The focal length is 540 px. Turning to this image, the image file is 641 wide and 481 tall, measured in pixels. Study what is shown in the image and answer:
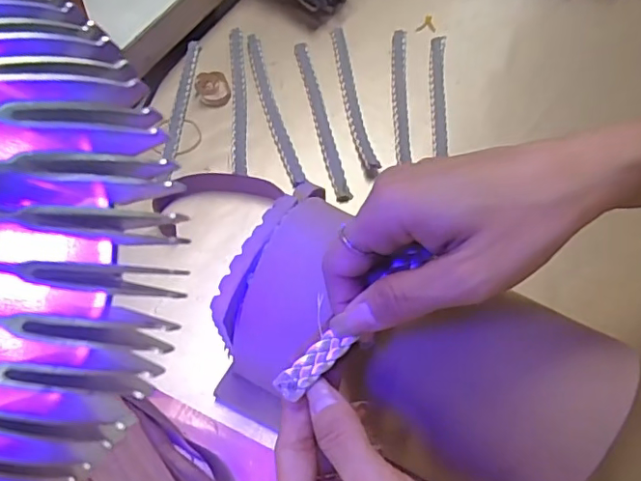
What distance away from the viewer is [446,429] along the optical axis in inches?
10.92

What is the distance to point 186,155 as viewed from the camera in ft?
1.559

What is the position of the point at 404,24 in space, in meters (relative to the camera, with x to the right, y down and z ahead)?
(0.084, -0.218, 0.571)

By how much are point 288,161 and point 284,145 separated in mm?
19

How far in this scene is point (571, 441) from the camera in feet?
0.826

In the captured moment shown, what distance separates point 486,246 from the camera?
0.701ft

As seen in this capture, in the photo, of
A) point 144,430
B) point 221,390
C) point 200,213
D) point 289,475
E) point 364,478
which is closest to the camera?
point 364,478

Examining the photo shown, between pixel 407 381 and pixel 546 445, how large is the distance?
0.069 m

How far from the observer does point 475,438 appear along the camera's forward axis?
0.894ft

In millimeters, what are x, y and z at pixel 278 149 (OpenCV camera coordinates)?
(-38, -79, 478)

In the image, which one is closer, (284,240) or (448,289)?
(448,289)

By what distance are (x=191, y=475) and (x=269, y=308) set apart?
0.108 meters

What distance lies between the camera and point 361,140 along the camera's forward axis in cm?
48.3

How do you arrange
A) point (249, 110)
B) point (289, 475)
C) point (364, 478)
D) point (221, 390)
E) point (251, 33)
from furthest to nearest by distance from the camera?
point (251, 33) > point (249, 110) > point (221, 390) > point (289, 475) > point (364, 478)

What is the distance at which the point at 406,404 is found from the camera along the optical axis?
282mm

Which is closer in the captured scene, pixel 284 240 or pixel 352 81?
pixel 284 240

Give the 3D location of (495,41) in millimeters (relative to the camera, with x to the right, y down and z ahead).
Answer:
(170, -194, 557)

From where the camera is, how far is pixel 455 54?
545 millimetres

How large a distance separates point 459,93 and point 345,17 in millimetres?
151

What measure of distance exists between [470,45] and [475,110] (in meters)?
0.084

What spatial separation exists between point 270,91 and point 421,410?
339 mm

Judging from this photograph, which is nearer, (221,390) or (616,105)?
(221,390)

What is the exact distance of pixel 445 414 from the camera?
275 mm
